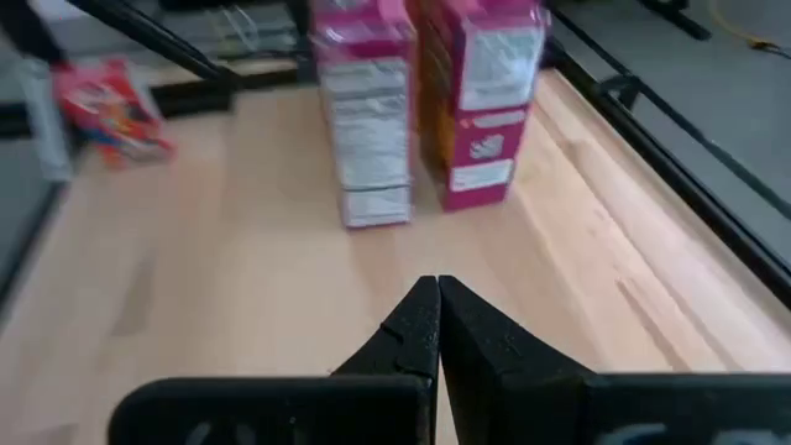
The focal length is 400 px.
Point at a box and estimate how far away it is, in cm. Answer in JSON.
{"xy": [363, 31], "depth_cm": 16.7}
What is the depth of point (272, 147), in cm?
31.0
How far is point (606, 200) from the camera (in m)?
0.466
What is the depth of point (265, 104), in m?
0.351
